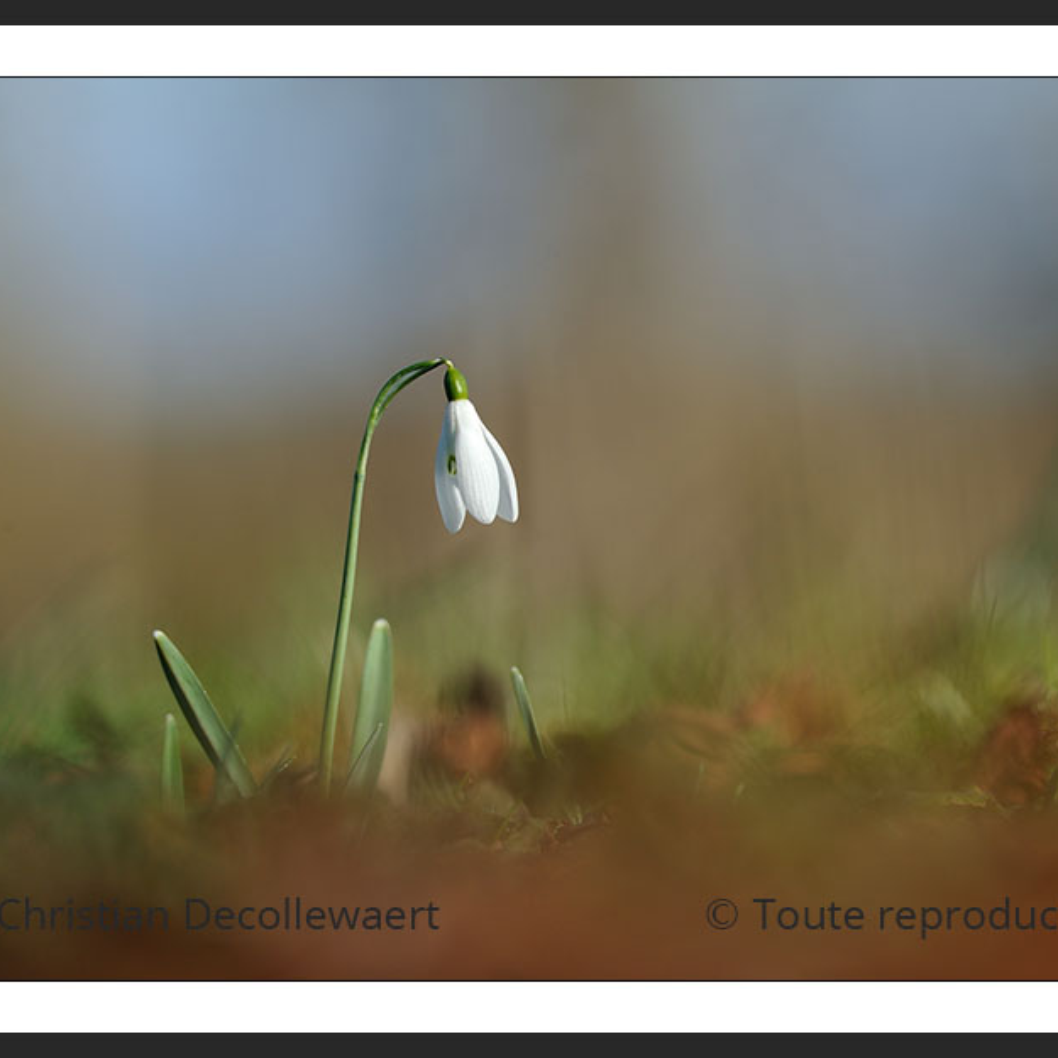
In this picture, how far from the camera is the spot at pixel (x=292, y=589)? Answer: 0.313 metres
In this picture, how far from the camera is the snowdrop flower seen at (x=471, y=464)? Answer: 0.292 metres
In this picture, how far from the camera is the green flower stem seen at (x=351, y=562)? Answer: 0.292 metres
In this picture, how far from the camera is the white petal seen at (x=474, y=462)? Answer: 0.292 metres
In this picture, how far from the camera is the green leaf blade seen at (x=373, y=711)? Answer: 0.297 metres
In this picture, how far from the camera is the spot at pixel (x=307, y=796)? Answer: 0.299 metres
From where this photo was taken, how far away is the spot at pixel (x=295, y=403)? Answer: 0.313 metres
